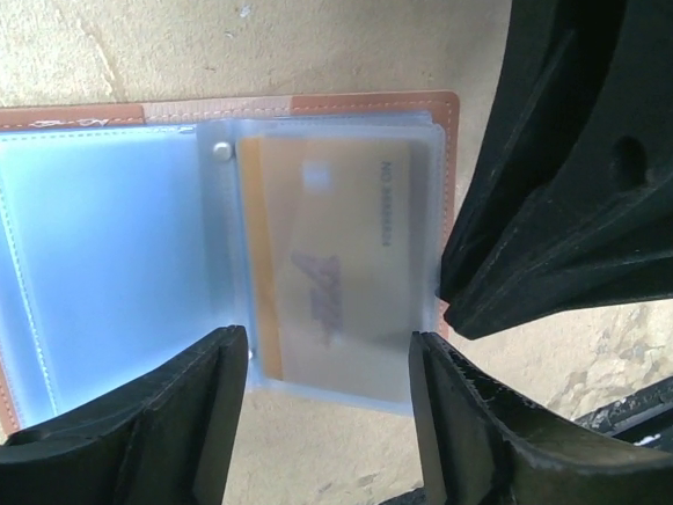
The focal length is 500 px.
The spot at pixel 225,278 is how far from the spot at pixel 12,264, in millimeters?
Answer:
62
Tell me how far it is between the spot at pixel 132,417 and the spot at pixel 510,226. Measure in millimeters.
Answer:
83
Pick the nearer of the spot at pixel 132,417 and the spot at pixel 225,278.
Answer:
spot at pixel 132,417
Looking at this photo, what's the depth of the spot at pixel 590,93, in millimeters?
Answer:
99
From the camera's point of view, is the spot at pixel 510,226 or the spot at pixel 12,264 farther away?
Answer:
spot at pixel 12,264
What's the camera's distance to the spot at pixel 416,178, in millimeters?
Answer:
133
I'd like the distance from the camera to the spot at pixel 432,419. Measure in millimeters.
Answer:
113
